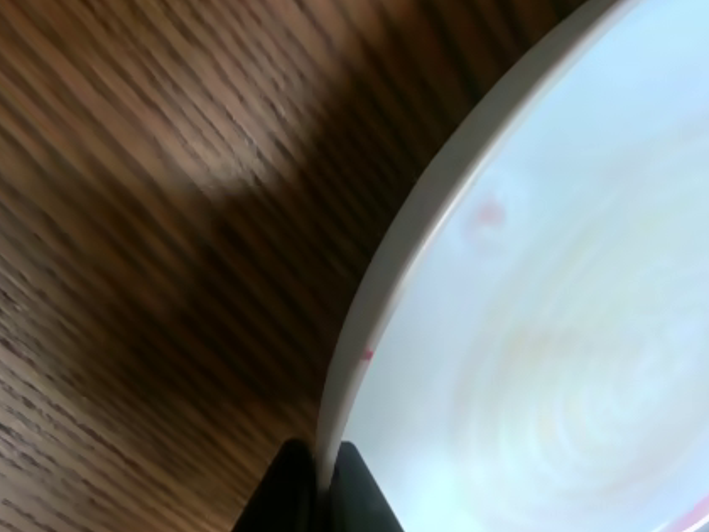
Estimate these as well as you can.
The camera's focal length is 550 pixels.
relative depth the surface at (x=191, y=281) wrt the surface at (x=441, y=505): -21 millimeters
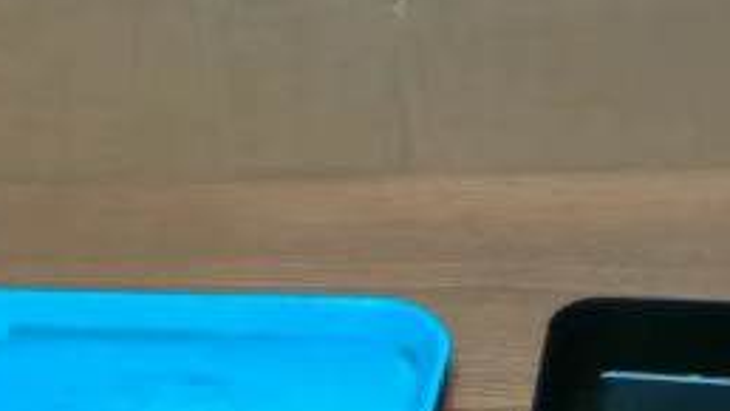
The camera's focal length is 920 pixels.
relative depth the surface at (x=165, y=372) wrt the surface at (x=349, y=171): -214 millimeters
